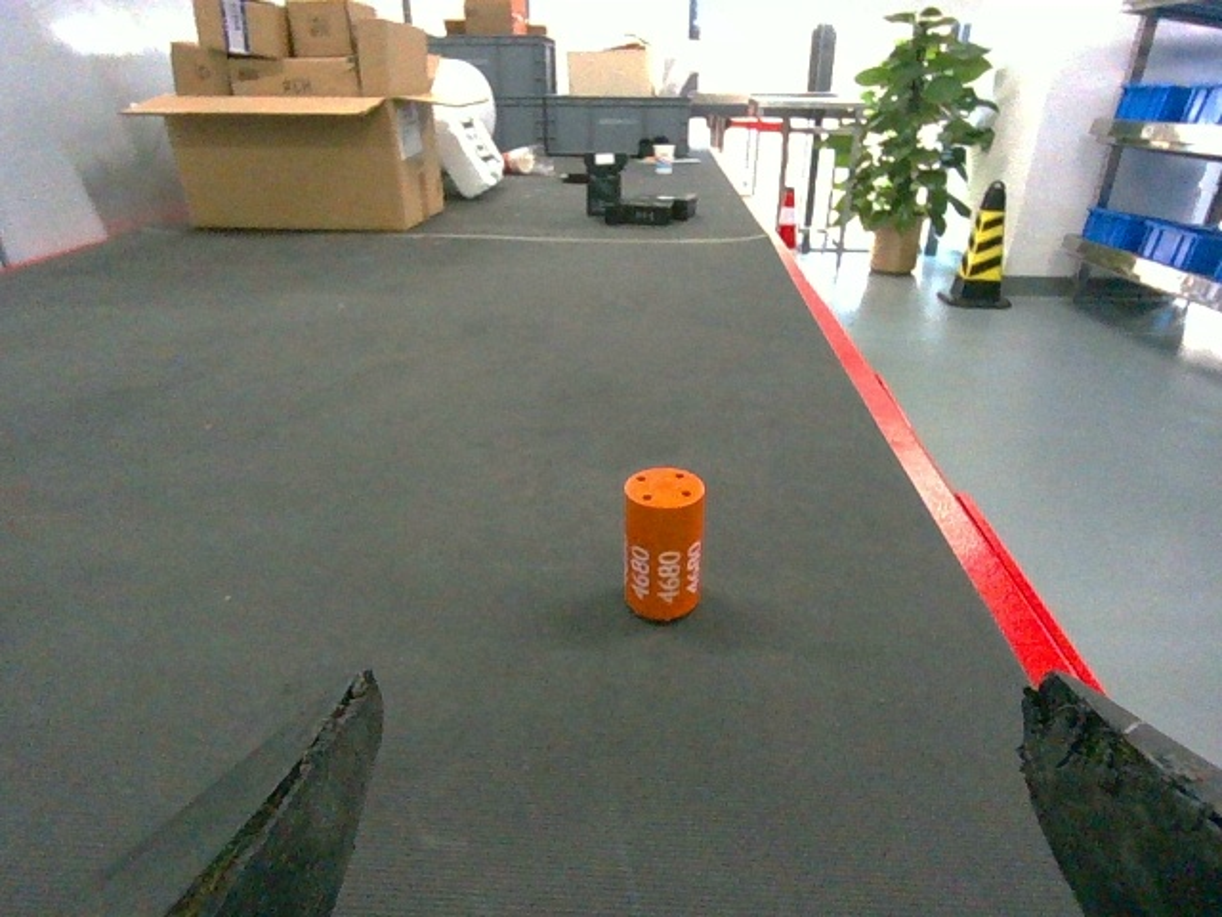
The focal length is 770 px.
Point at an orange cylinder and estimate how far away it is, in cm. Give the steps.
Pixel: (667, 545)
Endpoints: (664, 467), (664, 621)
Span in pixels = 621 - 467 = 154 px
Actual span ≈ 8.8 cm
Depth = focal length * actual span / span in pixels = 770 * 8.8 / 154 = 44.0 cm
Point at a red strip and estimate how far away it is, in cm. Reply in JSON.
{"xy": [955, 537], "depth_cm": 52.7}
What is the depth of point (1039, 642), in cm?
42.9
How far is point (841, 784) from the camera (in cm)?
34.2
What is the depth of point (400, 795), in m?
0.336
